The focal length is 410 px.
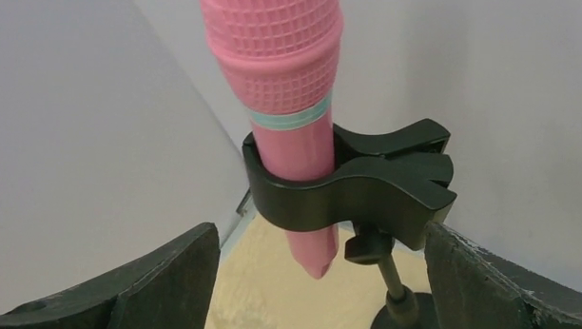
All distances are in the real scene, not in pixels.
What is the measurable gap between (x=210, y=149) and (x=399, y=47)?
1.110 feet

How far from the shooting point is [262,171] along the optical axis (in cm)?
18.6

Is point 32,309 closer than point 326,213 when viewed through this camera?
Yes

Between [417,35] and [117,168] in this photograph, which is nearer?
[417,35]

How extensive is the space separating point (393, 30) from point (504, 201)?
19.4cm

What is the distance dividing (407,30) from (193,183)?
0.367 metres

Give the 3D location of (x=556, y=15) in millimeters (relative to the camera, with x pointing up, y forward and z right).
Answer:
(81, 215, 144)

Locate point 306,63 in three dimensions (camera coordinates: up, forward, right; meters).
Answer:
(0.031, 0.129, 0.005)

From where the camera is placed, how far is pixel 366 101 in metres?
0.361

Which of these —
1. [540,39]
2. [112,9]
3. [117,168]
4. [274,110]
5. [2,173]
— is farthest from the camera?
[117,168]

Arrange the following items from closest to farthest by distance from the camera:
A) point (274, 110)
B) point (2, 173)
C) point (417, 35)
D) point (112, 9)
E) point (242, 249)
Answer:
point (274, 110) → point (417, 35) → point (2, 173) → point (112, 9) → point (242, 249)

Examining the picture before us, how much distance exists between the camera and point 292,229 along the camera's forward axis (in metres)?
0.206

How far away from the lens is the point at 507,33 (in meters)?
0.239

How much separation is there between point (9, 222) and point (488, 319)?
0.429m

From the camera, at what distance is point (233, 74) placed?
0.135 m

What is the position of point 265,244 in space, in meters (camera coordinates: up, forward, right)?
(-0.113, 0.579, -0.035)

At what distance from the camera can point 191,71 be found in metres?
0.498

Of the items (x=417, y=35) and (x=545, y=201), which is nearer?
(x=417, y=35)

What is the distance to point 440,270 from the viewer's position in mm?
127

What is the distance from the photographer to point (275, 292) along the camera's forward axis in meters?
0.526

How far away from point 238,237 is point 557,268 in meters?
0.416

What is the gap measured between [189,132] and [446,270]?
0.454 meters

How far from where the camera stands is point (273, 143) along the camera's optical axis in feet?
0.541
